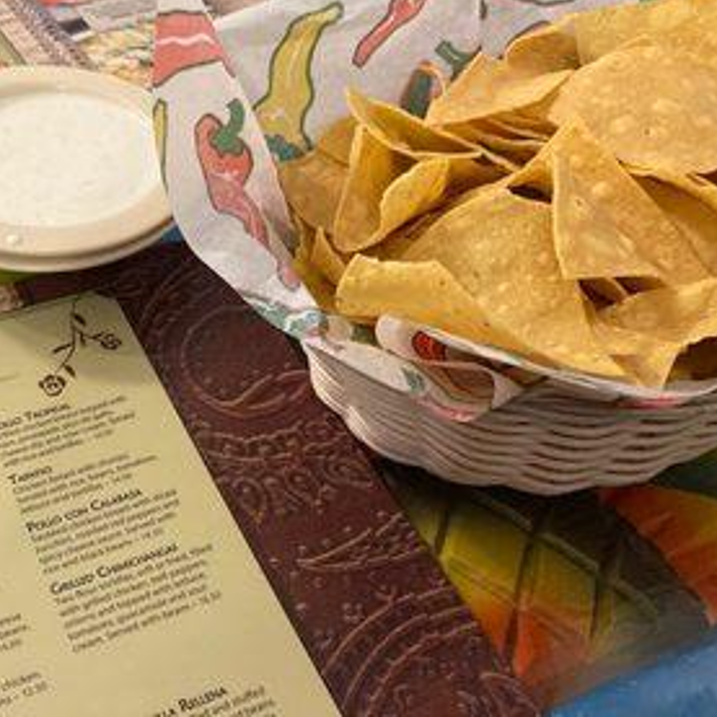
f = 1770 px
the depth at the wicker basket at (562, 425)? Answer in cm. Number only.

56.2

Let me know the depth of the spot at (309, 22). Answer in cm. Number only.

66.3

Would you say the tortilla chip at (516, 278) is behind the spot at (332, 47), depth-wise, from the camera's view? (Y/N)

N

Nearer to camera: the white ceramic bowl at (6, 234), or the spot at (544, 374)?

spot at (544, 374)

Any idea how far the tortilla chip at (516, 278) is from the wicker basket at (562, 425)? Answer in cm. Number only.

4.9

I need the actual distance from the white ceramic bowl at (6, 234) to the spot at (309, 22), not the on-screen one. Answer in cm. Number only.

13.8

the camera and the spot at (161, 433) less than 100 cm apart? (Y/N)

Y

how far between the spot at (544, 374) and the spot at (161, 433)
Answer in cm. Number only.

14.9

